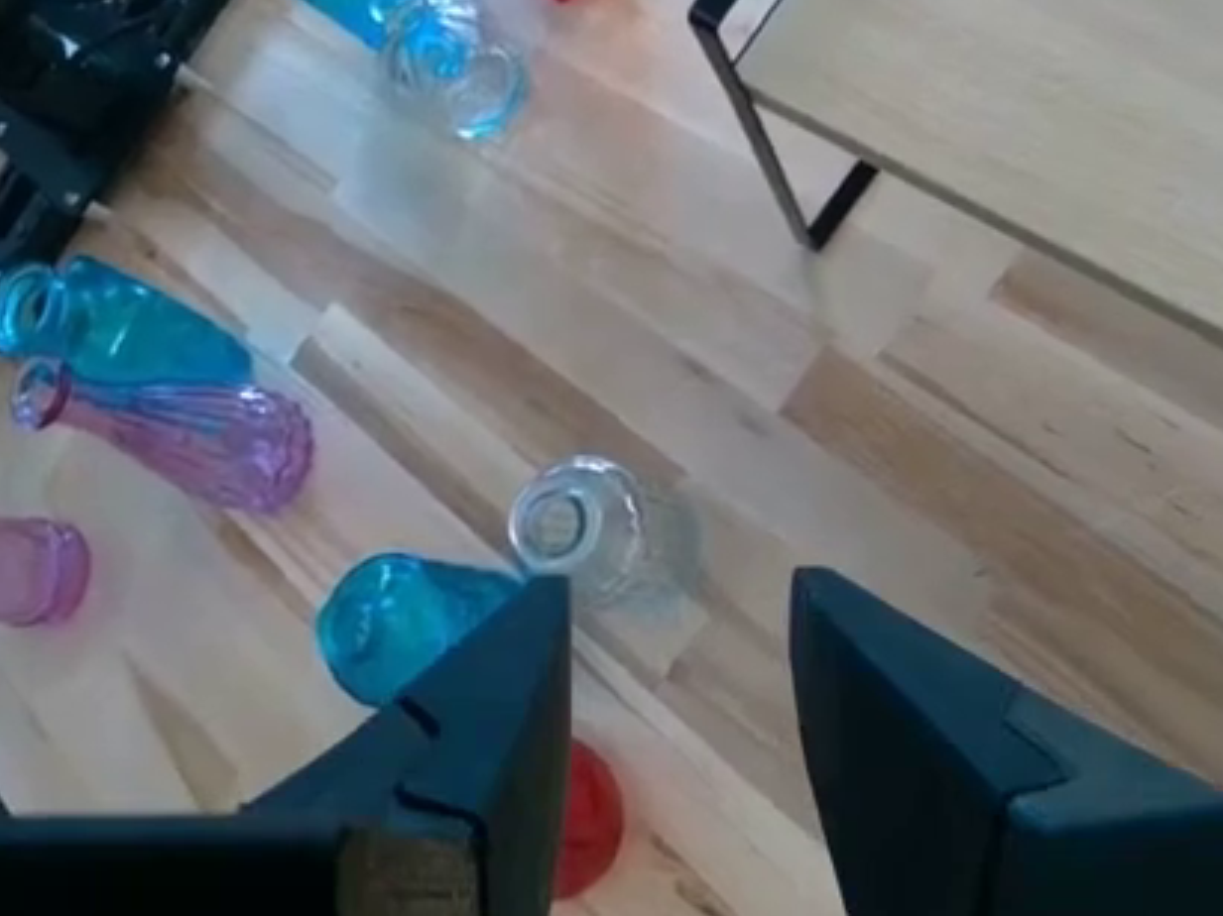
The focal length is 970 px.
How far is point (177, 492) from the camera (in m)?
0.566
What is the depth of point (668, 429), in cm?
45.1
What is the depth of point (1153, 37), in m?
0.258
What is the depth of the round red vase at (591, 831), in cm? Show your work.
True span ~ 5.4 cm
Edges: (584, 890), (601, 757)
Apparent span = sqrt((601 - 584)**2 + (890 - 757)**2) = 134 px
Distance from the camera = focal length * true span / apparent span = 970 * 5.4 / 134 = 39.1 cm
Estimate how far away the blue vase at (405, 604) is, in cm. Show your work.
True span ~ 6.5 cm
Edges: (330, 669), (452, 565)
Apparent span = sqrt((452 - 330)**2 + (669 - 565)**2) = 160 px
Distance from the camera = focal length * true span / apparent span = 970 * 6.5 / 160 = 39.4 cm
